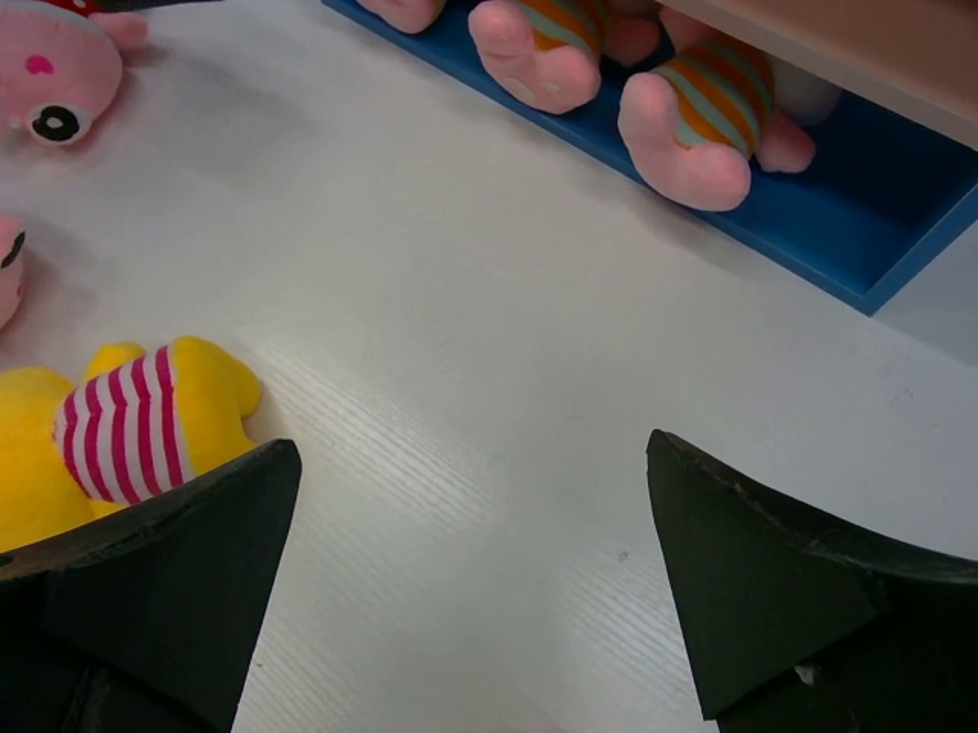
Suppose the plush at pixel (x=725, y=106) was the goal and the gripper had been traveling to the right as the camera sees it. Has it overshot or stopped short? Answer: stopped short
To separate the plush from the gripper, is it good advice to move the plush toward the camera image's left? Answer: no
